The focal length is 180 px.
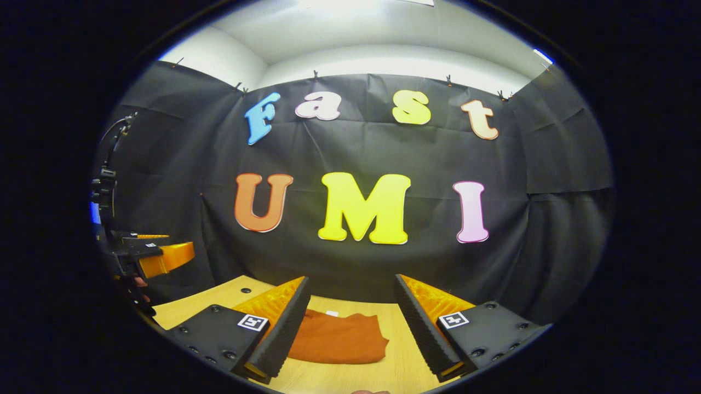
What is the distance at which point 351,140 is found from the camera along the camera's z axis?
0.677 metres

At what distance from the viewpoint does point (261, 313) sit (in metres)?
0.062

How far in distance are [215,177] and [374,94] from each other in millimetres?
889

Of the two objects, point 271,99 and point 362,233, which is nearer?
point 362,233

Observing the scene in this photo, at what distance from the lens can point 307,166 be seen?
682mm

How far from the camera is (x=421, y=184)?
2.095ft

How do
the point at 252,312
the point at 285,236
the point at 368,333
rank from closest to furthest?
1. the point at 252,312
2. the point at 368,333
3. the point at 285,236

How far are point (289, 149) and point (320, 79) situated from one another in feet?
1.642

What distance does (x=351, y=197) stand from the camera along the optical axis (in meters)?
0.651

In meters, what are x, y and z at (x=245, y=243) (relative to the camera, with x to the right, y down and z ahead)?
(-0.483, 0.219, 0.672)

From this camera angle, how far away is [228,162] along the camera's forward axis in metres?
0.689

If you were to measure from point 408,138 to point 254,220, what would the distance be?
2.513 feet

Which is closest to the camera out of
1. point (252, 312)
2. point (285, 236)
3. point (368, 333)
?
point (252, 312)

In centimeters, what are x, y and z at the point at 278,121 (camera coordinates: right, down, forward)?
(-34.7, -43.2, 70.3)

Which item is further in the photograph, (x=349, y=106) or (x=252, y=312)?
(x=349, y=106)

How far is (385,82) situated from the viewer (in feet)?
2.267

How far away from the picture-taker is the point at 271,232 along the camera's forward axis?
671mm

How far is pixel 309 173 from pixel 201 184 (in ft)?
1.879

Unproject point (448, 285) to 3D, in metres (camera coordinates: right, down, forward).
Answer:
(0.421, 0.415, 0.597)

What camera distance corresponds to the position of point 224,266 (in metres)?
0.692

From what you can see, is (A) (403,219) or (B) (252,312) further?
(A) (403,219)

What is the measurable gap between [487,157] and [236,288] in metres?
1.422

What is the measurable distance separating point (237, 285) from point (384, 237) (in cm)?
79.1
